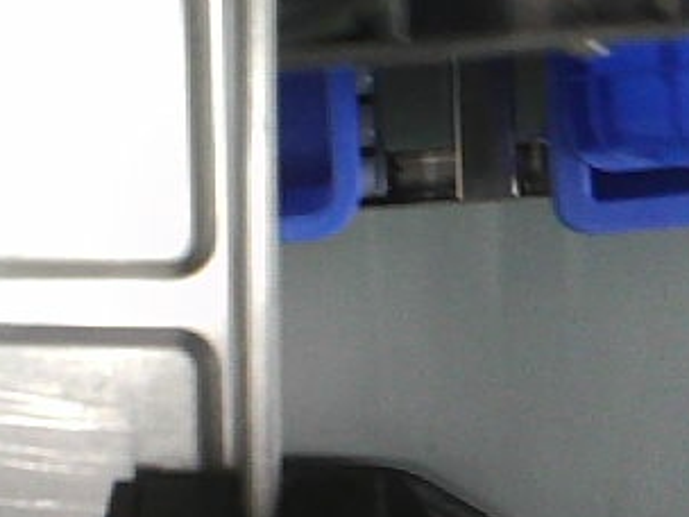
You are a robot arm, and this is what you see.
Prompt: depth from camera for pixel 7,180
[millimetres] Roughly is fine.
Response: 127 mm

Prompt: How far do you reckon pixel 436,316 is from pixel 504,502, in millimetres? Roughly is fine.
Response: 218 mm

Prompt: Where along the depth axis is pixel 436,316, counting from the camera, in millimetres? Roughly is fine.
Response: 1012 mm

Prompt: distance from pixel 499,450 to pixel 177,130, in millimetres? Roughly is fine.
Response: 988 mm

